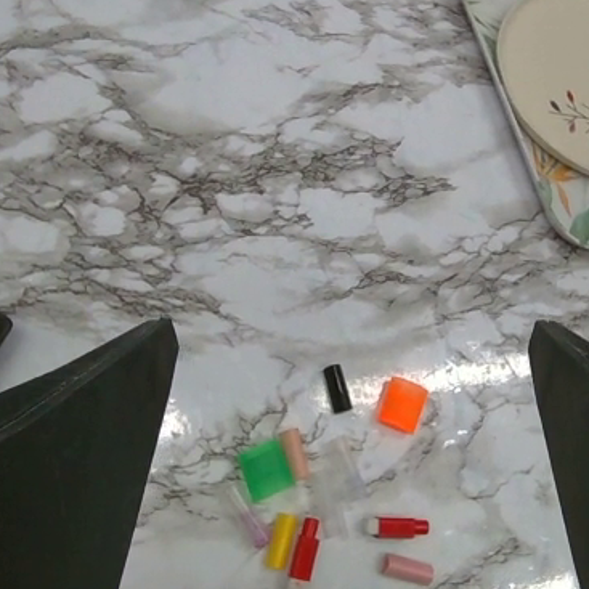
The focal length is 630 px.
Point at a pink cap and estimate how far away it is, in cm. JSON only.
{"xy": [406, 568], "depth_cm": 38.0}
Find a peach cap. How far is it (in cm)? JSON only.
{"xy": [294, 453], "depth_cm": 38.5}
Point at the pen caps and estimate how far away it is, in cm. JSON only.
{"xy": [328, 482], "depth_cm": 39.0}
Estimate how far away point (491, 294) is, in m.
0.475
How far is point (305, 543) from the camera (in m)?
0.364
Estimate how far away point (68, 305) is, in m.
0.386
